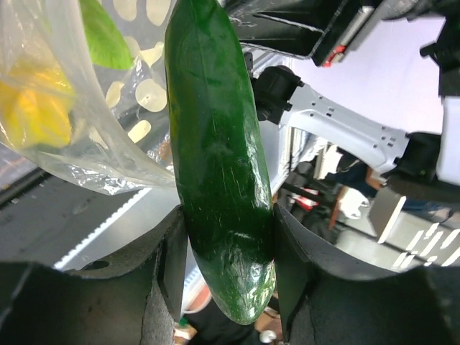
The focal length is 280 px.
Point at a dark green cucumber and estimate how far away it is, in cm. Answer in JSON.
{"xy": [223, 181], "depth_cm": 11.5}
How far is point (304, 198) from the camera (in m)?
4.237
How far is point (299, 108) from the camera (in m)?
0.443
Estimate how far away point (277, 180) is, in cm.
103.4
